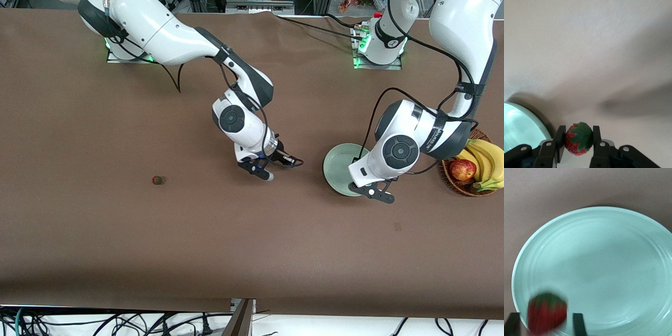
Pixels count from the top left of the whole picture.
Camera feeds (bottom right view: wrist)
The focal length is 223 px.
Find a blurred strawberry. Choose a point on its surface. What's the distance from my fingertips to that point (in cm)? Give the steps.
Where the fingertips would meet: at (545, 325), depth ~ 16.4 cm
Blurred strawberry: at (546, 313), depth ~ 23.0 cm
Ahead = object depth - fingertip depth = 23.0 - 16.4 = 6.6 cm
Right of the fingertips ~ -0.4 cm
Down from the fingertips ~ 1.2 cm
Straight-line distance = sqrt(ahead**2 + right**2 + down**2) = sqrt(6.6**2 + (-0.4)**2 + 1.2**2) = 6.7 cm
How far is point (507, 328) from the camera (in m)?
0.136
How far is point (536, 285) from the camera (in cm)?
26.8
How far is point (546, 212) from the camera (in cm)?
24.9
